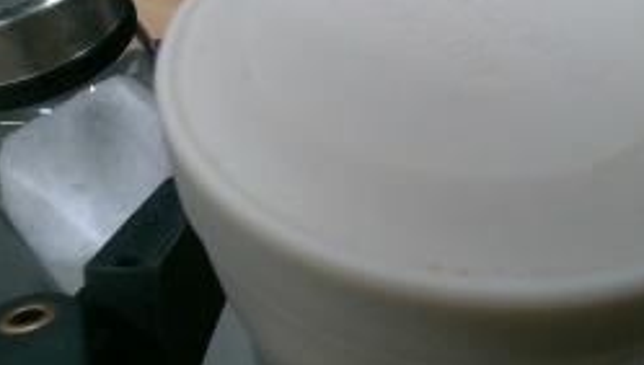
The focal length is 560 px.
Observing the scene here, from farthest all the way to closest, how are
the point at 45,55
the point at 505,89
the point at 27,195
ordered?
1. the point at 27,195
2. the point at 45,55
3. the point at 505,89

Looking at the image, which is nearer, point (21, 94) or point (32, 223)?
point (21, 94)

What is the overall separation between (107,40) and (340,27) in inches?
3.52

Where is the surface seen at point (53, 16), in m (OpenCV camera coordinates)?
(-0.055, -0.034, 0.117)

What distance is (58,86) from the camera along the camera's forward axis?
0.126 m

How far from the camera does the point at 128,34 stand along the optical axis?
0.138m

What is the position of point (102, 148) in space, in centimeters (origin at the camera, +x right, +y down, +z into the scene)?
(-5.4, -0.8, 14.2)

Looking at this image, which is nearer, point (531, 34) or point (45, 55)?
point (531, 34)

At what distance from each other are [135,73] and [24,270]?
0.094 m

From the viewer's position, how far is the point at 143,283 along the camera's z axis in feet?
0.235

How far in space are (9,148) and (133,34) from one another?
39 mm

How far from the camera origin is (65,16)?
0.391 feet

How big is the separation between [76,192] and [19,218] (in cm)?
2.1

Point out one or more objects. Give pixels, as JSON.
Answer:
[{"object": "white-lidded jar", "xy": [479, 190]}]

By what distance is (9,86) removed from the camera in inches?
4.76

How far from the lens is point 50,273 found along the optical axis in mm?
180

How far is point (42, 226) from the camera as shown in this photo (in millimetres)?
156

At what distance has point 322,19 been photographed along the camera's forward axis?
6.0 centimetres
